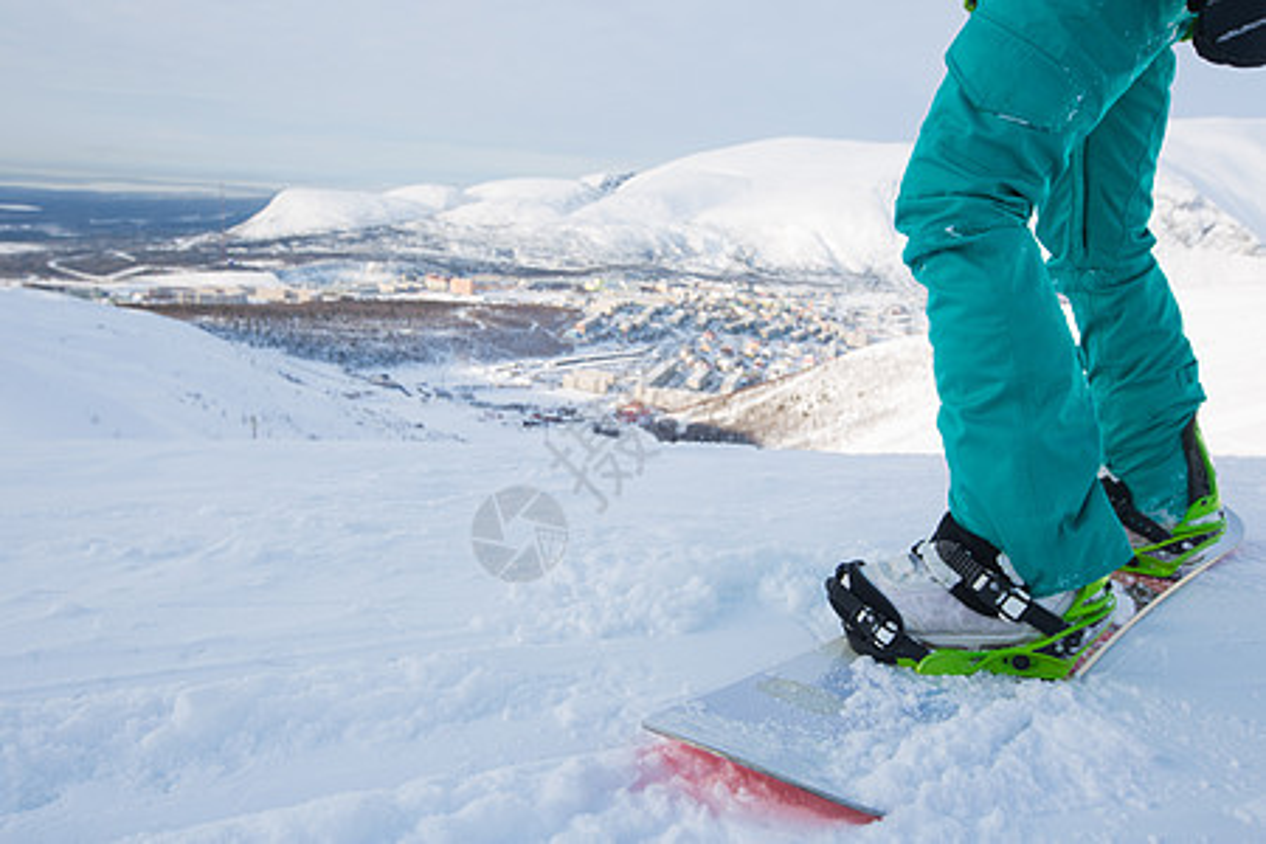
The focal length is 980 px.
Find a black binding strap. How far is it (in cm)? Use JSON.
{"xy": [988, 580], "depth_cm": 114.6}
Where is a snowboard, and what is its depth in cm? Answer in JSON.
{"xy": [867, 704], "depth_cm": 106.7}
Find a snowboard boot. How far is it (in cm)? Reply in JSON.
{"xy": [963, 611], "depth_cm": 115.8}
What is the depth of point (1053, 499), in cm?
109.9
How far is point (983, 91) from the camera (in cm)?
108.1
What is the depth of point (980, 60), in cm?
108.4
